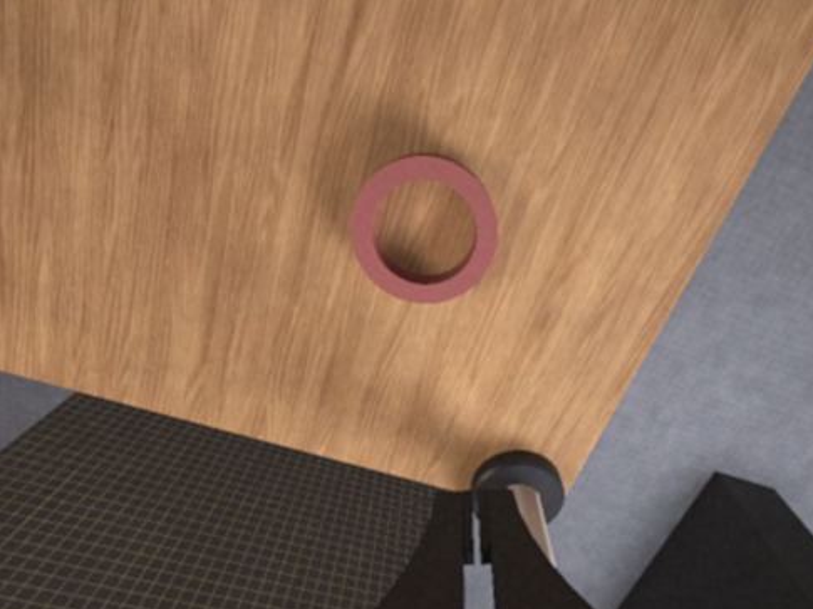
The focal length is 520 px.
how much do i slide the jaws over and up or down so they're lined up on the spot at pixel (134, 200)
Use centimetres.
That's 23.9 cm left and 2.5 cm up.

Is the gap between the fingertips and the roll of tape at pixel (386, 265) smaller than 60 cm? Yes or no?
yes

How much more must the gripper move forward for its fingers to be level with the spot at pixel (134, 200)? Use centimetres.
30.1 cm in the pointing direction.

